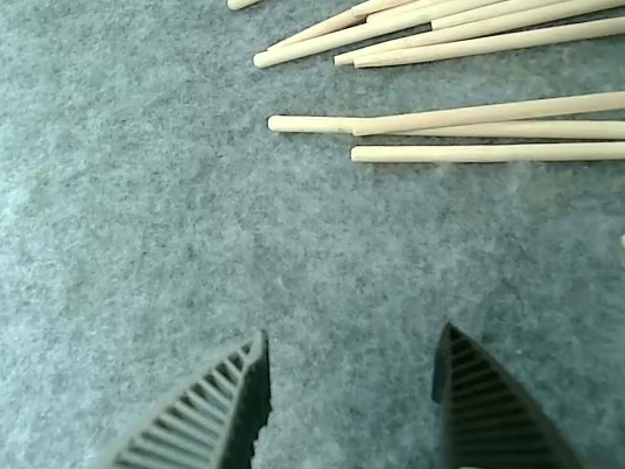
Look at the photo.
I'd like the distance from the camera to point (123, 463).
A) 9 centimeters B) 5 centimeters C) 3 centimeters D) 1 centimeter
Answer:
A)
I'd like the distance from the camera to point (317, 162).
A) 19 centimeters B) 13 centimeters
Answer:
A)
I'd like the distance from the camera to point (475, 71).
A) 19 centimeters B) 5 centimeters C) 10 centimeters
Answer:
A)
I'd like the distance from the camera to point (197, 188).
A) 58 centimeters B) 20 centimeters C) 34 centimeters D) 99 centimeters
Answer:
B)
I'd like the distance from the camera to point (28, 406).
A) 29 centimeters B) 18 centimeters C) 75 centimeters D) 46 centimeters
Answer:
B)
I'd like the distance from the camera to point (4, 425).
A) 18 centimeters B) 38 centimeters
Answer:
A)
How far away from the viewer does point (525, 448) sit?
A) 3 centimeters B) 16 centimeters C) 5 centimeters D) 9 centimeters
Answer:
D)
